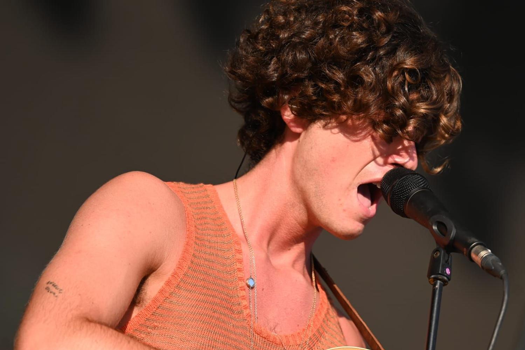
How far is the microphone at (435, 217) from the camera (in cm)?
509.1
